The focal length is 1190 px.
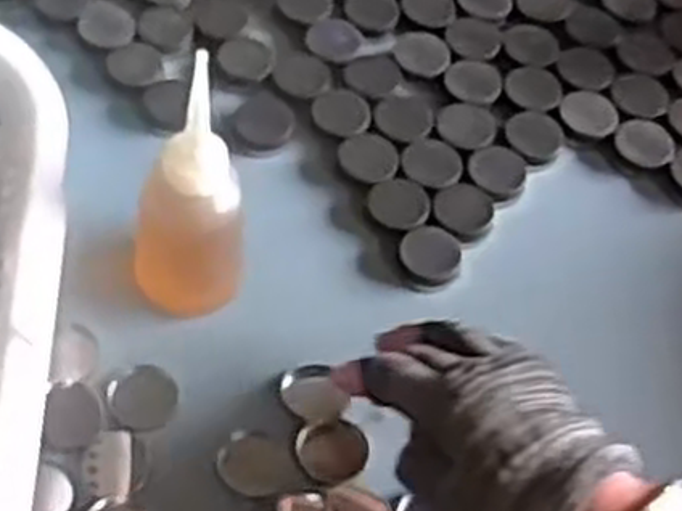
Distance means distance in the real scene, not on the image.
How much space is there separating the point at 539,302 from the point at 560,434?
17.1cm

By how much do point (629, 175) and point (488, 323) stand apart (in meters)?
0.131

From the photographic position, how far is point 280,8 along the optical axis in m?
0.726

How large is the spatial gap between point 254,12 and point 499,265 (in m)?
0.217

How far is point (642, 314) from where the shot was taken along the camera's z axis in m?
0.642

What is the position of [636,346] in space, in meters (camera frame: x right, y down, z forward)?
(0.151, 0.047, 0.631)

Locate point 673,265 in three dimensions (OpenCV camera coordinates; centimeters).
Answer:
(17.7, 0.6, 65.9)

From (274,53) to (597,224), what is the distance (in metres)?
0.209

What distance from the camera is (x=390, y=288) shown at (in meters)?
0.635

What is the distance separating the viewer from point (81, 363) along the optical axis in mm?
583

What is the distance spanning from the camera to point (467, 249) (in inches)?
25.54

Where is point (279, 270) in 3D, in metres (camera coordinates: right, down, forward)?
(-0.034, 0.008, 0.642)

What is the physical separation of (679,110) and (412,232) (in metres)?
0.186

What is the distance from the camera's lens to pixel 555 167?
2.247ft

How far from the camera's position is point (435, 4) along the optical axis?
0.736m

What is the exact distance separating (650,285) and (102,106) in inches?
12.45

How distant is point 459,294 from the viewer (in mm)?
635

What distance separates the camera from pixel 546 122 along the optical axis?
27.29 inches
